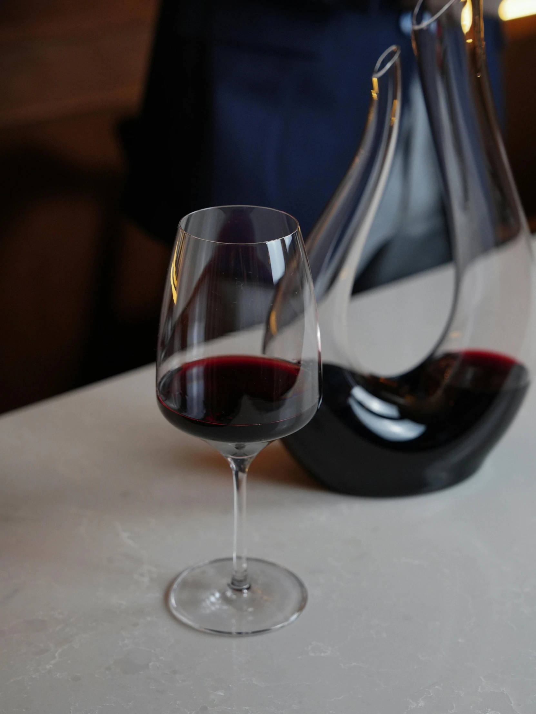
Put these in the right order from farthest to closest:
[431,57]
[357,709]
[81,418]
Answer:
[81,418] → [431,57] → [357,709]

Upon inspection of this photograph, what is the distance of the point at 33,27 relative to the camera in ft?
8.54

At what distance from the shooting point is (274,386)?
1.52 feet

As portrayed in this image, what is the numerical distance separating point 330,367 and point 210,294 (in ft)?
0.66

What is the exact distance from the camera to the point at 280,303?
45 centimetres

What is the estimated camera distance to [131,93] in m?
2.84

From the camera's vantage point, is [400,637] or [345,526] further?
[345,526]

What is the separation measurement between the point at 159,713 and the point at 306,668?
86 millimetres

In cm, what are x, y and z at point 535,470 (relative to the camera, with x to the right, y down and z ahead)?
(22, 9, 68)

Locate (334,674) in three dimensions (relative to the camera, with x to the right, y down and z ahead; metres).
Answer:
(0.04, 0.18, 0.46)

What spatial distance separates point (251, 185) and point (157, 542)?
4.06 ft

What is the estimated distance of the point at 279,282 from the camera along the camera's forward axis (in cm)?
45

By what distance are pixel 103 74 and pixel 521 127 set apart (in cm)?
151

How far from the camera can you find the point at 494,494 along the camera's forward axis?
646 mm

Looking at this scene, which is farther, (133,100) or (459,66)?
(133,100)

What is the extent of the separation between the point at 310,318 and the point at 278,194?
131 cm

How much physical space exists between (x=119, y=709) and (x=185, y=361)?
188 millimetres

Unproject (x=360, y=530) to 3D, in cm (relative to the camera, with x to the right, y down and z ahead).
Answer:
(7, 12, 60)

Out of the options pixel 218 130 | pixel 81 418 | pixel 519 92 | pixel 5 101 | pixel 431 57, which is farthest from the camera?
pixel 519 92

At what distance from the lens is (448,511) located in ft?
2.04

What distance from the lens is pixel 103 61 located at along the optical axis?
109 inches

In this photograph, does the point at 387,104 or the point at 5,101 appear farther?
the point at 5,101

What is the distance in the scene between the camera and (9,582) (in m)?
0.54
